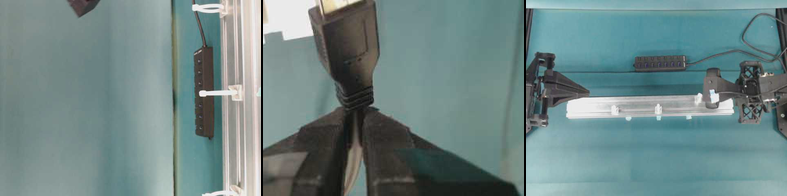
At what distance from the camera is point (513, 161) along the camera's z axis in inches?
12.96

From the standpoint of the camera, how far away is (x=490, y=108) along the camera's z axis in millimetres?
298

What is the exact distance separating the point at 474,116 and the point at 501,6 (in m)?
0.069

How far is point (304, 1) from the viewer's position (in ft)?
0.640

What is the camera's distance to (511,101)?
0.300 m

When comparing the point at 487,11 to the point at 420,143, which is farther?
the point at 487,11

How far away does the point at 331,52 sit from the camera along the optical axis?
12.7 centimetres

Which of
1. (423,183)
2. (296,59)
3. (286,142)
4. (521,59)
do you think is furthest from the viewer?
(521,59)

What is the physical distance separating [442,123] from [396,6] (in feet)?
0.269

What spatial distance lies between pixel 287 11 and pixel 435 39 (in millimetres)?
89

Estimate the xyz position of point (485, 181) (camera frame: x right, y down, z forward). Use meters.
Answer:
(0.017, 0.015, 0.093)

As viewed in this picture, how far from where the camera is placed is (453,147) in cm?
30.7

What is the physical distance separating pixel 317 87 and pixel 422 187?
0.170m

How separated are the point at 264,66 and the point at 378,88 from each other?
61 mm

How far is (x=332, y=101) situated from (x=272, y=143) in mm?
39

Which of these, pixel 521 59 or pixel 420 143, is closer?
pixel 420 143

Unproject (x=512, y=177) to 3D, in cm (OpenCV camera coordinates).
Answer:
(7.8, 5.3, 33.9)

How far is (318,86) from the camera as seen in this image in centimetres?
25.3

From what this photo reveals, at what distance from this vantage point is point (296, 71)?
0.244 meters

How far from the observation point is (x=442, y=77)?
27.4 centimetres

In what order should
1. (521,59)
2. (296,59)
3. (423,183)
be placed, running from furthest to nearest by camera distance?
1. (521,59)
2. (296,59)
3. (423,183)

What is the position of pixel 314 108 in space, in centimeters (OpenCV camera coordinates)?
(-4.0, 0.6, 26.0)

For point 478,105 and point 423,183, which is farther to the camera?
point 478,105
